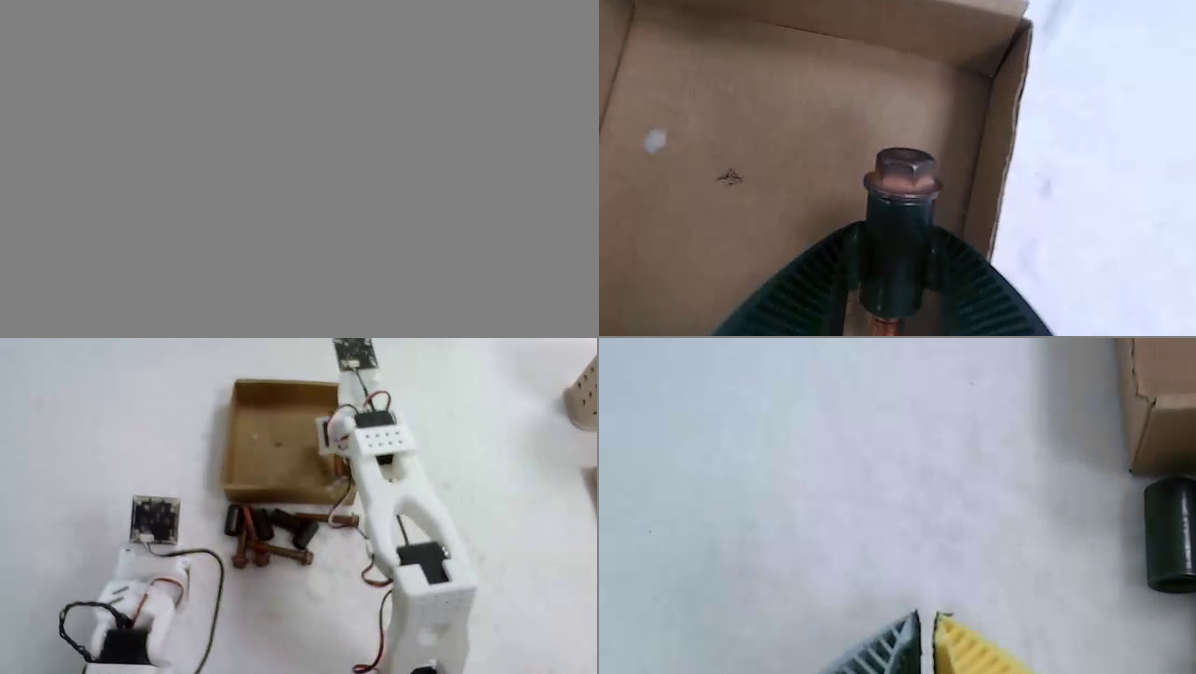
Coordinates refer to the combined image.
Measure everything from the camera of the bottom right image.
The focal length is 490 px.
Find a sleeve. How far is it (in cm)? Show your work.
Pixel: (1174, 536)
Edges: (1177, 477), (1180, 592)
Apparent size = sqrt((1180 - 1177)^2 + (592 - 477)^2) = 115 px
True size ≈ 4.2 cm
Depth = focal length * true size / apparent size = 490 * 4.2 / 115 = 17.9 cm
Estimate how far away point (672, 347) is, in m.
0.263
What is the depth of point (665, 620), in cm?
19.6
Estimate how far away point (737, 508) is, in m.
0.215
